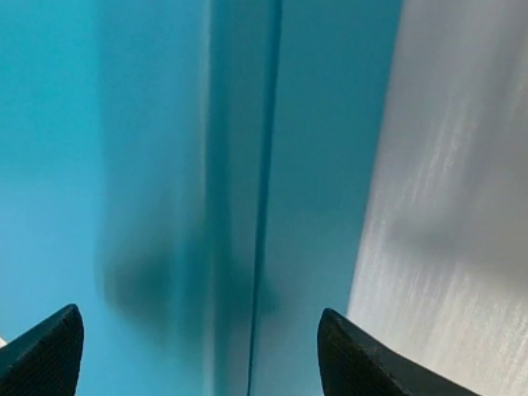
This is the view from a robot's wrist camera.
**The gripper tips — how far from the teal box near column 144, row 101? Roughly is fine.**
Roughly 7 centimetres.

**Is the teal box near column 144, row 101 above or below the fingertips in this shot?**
Above.

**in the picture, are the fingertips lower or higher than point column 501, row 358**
Higher.

